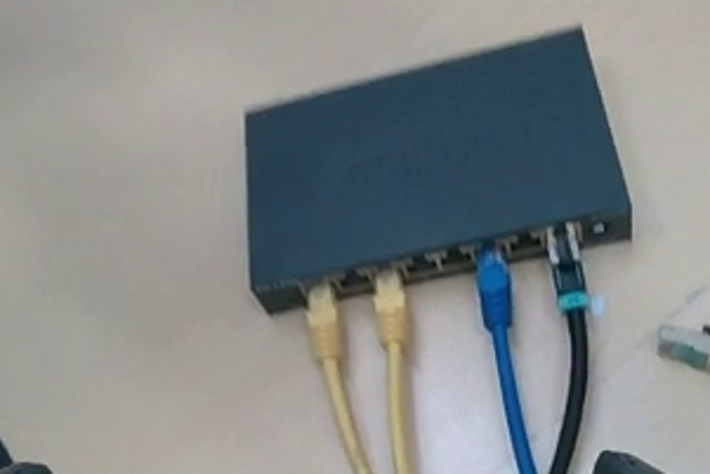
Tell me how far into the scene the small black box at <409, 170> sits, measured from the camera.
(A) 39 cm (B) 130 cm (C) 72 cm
(A)
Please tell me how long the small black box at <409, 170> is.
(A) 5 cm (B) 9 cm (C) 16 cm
(C)
